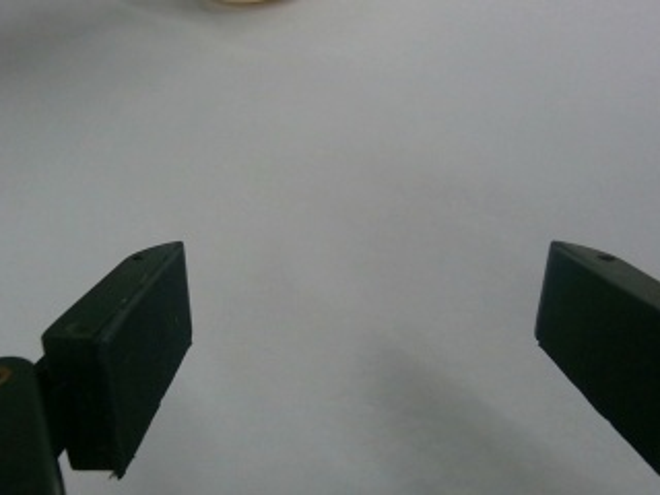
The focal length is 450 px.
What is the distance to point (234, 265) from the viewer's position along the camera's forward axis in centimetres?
17.6

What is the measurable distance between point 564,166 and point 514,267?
0.06m

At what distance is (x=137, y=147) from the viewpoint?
0.22 m

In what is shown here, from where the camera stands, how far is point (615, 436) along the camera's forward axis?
0.424 feet

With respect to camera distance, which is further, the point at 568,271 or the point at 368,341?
the point at 368,341

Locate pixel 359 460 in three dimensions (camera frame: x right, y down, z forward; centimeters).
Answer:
(0.9, 6.3, 13.3)

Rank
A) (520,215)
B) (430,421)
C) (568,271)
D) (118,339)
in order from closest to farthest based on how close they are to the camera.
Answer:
(118,339)
(568,271)
(430,421)
(520,215)

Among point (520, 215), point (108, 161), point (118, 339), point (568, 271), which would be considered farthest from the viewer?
point (108, 161)

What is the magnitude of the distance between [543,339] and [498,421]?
0.05 metres

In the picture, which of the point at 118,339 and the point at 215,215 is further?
the point at 215,215

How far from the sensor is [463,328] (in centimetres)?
15.2

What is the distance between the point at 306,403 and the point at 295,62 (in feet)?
0.60

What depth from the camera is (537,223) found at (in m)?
0.17

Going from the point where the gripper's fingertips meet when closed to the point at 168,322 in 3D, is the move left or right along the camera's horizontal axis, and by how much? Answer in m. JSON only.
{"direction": "left", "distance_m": 0.039}

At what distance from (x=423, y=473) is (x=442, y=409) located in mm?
19

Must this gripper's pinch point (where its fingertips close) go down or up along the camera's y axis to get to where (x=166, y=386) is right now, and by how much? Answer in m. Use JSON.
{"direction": "down", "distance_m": 0.021}

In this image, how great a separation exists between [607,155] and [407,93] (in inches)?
3.64

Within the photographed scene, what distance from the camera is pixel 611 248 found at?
0.16 m

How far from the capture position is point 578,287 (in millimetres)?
86

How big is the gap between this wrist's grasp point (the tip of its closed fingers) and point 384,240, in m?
0.07

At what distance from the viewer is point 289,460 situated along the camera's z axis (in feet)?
0.44

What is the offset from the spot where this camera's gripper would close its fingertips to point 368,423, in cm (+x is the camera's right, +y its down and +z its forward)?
(0.5, 4.8, 2.6)

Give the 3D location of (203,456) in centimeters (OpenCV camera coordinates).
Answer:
(-3.9, 6.5, 13.8)

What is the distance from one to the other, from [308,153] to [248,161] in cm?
2.8

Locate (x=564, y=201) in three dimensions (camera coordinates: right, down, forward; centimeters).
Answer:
(9.1, -1.8, 17.6)

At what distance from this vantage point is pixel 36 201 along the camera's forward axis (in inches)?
8.20
